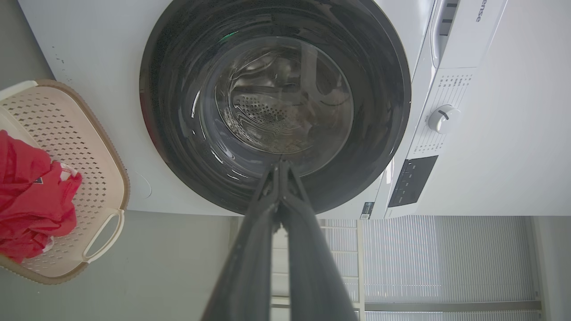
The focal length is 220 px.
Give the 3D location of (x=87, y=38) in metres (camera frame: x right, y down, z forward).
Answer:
(-0.355, -0.211, 0.378)

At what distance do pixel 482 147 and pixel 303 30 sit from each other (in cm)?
49.9

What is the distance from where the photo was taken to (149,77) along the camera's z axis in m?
0.377

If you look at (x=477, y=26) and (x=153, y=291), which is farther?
(x=153, y=291)

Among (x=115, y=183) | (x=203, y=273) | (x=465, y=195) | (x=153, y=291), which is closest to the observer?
(x=115, y=183)

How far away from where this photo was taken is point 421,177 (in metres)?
0.531

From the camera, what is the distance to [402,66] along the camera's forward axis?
346mm

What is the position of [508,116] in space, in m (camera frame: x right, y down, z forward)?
(0.491, -0.083, 0.454)

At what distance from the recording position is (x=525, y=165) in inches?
21.07

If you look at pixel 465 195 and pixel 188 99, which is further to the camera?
pixel 465 195

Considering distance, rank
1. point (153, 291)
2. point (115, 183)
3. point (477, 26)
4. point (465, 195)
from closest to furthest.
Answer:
point (477, 26)
point (115, 183)
point (465, 195)
point (153, 291)

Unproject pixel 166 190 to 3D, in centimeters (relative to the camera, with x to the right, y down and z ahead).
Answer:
(-31.0, 9.4, 57.7)

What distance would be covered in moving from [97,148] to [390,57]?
57.0 centimetres

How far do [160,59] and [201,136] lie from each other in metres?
0.161

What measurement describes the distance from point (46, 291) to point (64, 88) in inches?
17.36

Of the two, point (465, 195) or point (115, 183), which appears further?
point (465, 195)

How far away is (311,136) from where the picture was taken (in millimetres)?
497

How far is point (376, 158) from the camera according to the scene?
0.438 meters

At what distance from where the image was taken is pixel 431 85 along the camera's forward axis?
40.1cm

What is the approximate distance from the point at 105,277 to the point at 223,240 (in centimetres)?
100.2

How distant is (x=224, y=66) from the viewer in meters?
0.422

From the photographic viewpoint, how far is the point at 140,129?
1.561 ft

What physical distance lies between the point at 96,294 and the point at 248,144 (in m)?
0.572
